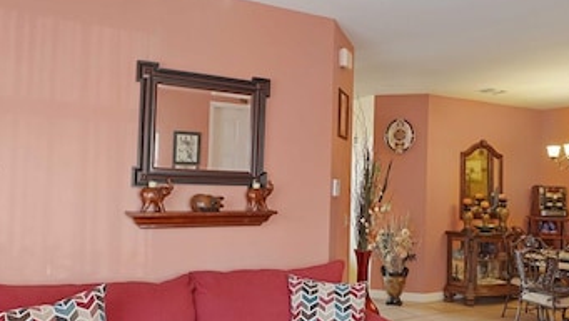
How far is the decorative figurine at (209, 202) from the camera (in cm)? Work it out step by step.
Opposite edges: (189, 202), (224, 203)
Real size: about 20.3 cm
Size in pixels = sqrt((224 - 189)^2 + (203 - 202)^2) = 35 px
Focal length: about 490 px
Distance = focal length * real size / size in pixels = 490 * 20.3 / 35 = 284.2 cm
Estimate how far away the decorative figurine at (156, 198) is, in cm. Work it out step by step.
Opposite edges: (139, 190), (173, 190)
Real size: about 18.5 cm
Size in pixels = 173 - 139 = 34 px
Distance = focal length * real size / size in pixels = 490 * 18.5 / 34 = 266.6 cm
